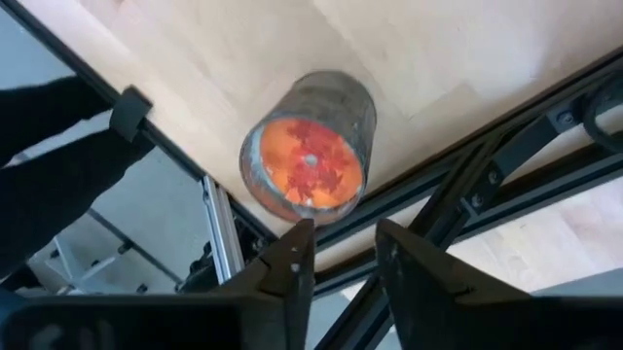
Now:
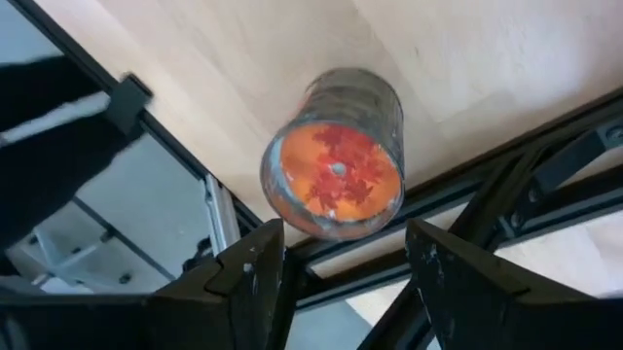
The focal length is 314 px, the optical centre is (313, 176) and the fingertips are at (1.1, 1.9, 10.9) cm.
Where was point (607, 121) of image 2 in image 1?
[557, 106]
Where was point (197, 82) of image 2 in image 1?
[190, 90]
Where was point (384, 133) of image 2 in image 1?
[344, 126]
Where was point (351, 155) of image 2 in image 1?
[320, 146]
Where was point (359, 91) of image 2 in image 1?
[328, 91]
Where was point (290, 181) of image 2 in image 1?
[270, 174]
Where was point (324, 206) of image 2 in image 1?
[302, 195]
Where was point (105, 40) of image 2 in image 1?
[109, 58]
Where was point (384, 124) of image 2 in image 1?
[346, 119]
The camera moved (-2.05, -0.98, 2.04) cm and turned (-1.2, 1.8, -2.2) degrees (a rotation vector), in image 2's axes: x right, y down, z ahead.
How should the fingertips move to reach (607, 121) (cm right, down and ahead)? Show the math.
Same point in image 1: (557, 106)
Lens distortion: small
Without the rotation = (557, 106) rotated by (1.2, -1.8, 2.2) degrees = (545, 110)
Parallax in x = 545 - 607 = -62 px
Pixels from centre = 545 - 313 = 232 px
Depth = (focal length · move right - pixels from centre · move ahead) / parallax = (314 · (-2.05) - 232 · 2.04) / (-62) = (-643.7 - 473.28) / (-62) = -1116.98 / (-62) = 18.0 cm
Right of the camera ≈ 17.2 cm
Down from the camera ≈ -3.3 cm
Offset = (right, down, depth) - fingertips = (17.2, -3.3, 18.0) - (1.1, 1.9, 10.9) = (16.1, -5.2, 7.1) cm
Would the fingertips close on that exact spot? no
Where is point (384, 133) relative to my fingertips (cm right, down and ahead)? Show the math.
Same point in image 1: (344, 126)
Lens distortion: small
Without the rotation = (344, 126) rotated by (1.2, -1.8, 2.2) degrees = (336, 120)
Parallax in x = 336 - 384 = -48 px
Pixels from centre = 336 - 313 = 23 px
Depth = (focal length · move right - pixels from centre · move ahead) / parallax = (314 · (-2.05) - 23 · 2.04) / (-48) = (-643.7 - 46.92) / (-48) = -690.62 / (-48) = 14.4 cm
Right of the camera = (x - centre x) · depth / focal length = (384 - 313) · 14.4 / 314 = 3.3 cm
Down from the camera = (y - centre y) · depth / focal length = (133 - 176) · 14.4 / 314 = -2.0 cm
Offset = (right, down, depth) - fingertips = (3.3, -2.0, 14.4) - (1.1, 1.9, 10.9) = (2.2, -3.9, 3.5) cm
Would the fingertips close on that exact spot? no
